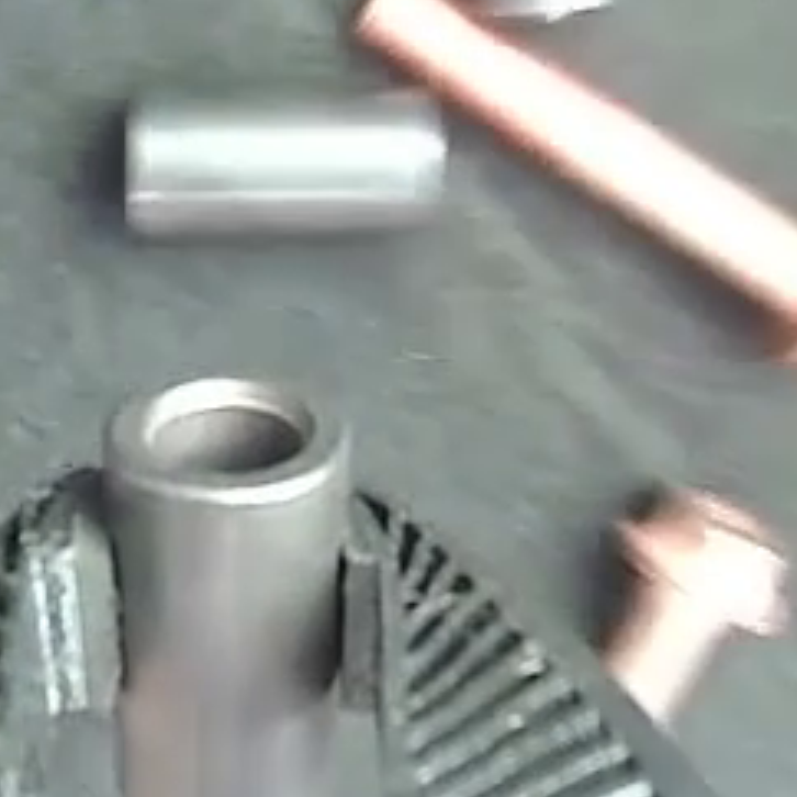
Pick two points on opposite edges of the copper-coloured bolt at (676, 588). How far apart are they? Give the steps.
Actual size ≈ 2.2 cm
Endpoints: (622, 524), (720, 639)
Size in pixels = √((720 - 622)² + (639 - 524)²) = 151 px
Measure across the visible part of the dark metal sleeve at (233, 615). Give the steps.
Actual size ≈ 1.8 cm
Endpoints: (123, 615), (340, 615)
Size in pixels = 340 - 123 = 217 px
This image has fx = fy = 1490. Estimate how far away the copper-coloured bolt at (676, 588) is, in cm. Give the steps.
Distance = focal length · actual size / size in pixels = 1490 · 2.2 / 151 = 21.7 cm
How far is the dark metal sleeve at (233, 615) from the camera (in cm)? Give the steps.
Distance = focal length · actual size / size in pixels = 1490 · 1.8 / 217 = 12.4 cm
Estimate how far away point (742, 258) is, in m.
0.195
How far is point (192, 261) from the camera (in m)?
0.197
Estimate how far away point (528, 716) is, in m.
0.100
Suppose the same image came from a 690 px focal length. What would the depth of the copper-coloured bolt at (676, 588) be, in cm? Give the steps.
Distance = focal length · actual size / size in pixels = 690 · 2.2 / 151 = 10.1 cm
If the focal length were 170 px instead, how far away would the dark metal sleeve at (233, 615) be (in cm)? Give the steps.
Distance = focal length · actual size / size in pixels = 170 · 1.8 / 217 = 1.4 cm
